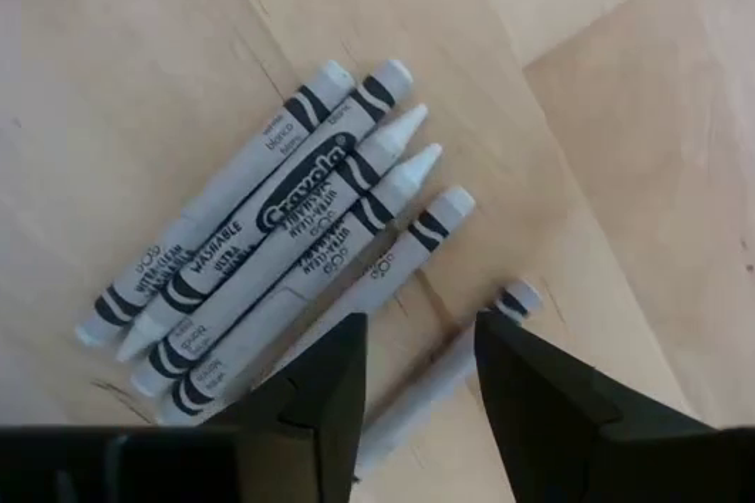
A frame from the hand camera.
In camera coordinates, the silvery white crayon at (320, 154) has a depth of 10 centimetres.
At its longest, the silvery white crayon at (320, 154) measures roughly 8 centimetres.
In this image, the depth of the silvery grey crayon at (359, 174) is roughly 10 centimetres.
